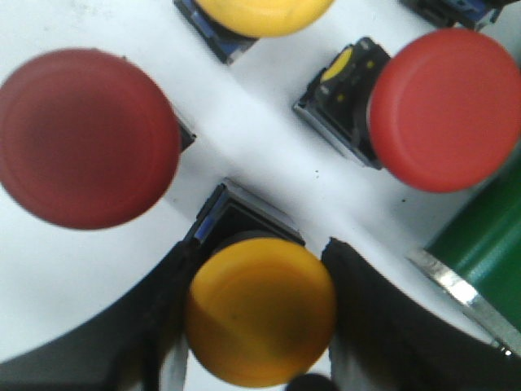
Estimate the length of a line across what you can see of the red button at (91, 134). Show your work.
Real size: about 3.8 cm
Edge pixels: (91, 49), (91, 230)
Apparent size = 230 - 49 = 181 px
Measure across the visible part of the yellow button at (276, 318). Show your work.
Real size: about 3.7 cm
Edge pixels: (190, 285), (330, 339)
Apparent size = sqrt((330 - 190)^2 + (339 - 285)^2) = 150 px
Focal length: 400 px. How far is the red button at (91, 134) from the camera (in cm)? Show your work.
Distance = focal length * real size / apparent size = 400 * 3.8 / 181 = 8.4 cm
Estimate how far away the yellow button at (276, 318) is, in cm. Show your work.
Distance = focal length * real size / apparent size = 400 * 3.7 / 150 = 9.9 cm
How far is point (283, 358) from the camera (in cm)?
9.6
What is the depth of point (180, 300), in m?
0.098
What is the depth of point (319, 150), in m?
0.169
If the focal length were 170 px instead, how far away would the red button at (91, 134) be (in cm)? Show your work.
Distance = focal length * real size / apparent size = 170 * 3.8 / 181 = 3.6 cm
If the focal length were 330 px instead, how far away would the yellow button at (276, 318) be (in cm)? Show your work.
Distance = focal length * real size / apparent size = 330 * 3.7 / 150 = 8.1 cm
